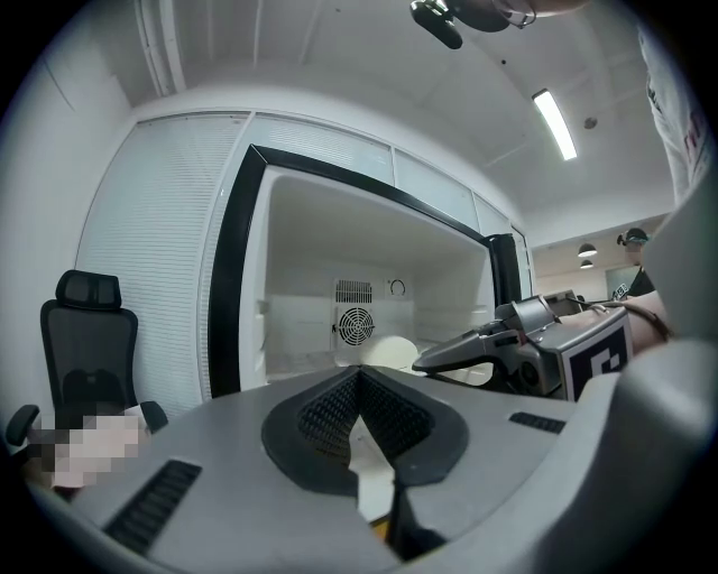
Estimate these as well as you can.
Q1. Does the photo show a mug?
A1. nope

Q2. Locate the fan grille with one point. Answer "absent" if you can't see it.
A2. column 355, row 326

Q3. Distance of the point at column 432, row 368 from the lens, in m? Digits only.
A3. 0.141

